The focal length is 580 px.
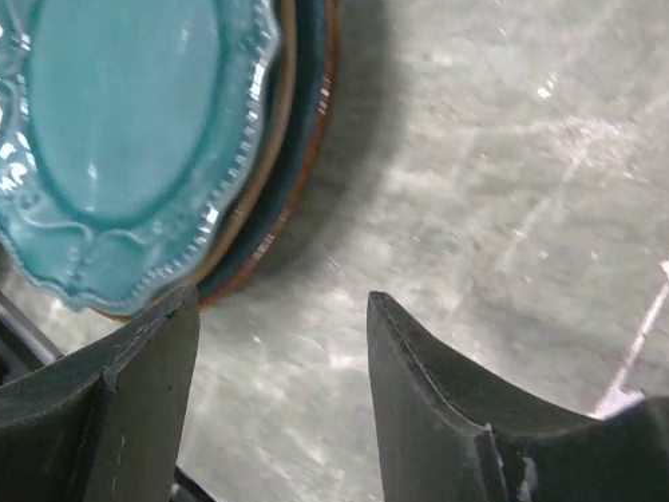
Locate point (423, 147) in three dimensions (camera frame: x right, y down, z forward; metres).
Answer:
(0.030, -0.035, 0.197)

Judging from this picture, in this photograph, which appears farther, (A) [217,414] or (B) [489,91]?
(A) [217,414]

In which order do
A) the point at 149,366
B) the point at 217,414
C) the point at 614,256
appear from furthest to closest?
the point at 217,414
the point at 614,256
the point at 149,366

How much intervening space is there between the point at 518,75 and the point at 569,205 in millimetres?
42

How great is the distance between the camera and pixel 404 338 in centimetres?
10.8

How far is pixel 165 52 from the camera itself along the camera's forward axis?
0.222 meters

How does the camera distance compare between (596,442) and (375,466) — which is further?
(375,466)

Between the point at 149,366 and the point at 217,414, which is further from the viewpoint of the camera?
the point at 217,414

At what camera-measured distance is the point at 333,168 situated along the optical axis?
21.8 centimetres

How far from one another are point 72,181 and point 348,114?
13.7 cm

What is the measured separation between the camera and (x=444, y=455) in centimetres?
6.7

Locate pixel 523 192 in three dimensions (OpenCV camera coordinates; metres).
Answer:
(0.057, -0.018, 0.179)

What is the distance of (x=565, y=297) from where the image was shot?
0.572ft

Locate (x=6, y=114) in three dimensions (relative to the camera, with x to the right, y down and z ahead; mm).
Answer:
(-163, -68, 276)

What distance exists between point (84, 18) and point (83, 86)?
0.099ft

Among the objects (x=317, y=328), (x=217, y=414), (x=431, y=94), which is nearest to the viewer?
(x=431, y=94)

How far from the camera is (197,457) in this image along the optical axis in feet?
0.878

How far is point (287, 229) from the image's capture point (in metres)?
0.232

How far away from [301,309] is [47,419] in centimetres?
16.5

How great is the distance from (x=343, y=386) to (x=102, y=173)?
0.138 meters

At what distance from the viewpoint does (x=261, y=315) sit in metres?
0.241

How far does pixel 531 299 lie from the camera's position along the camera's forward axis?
7.07 inches

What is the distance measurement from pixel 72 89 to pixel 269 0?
0.131 metres
